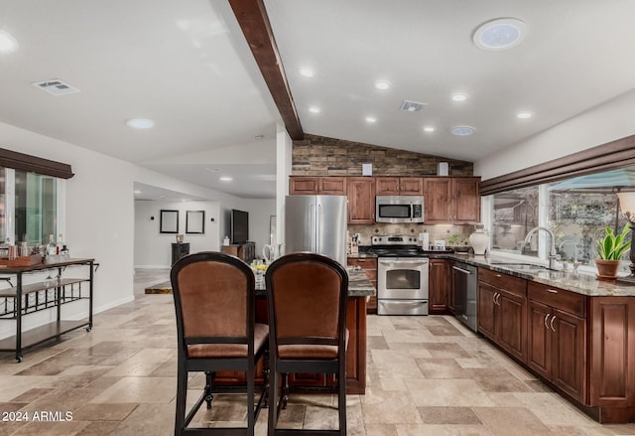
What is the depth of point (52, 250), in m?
4.156
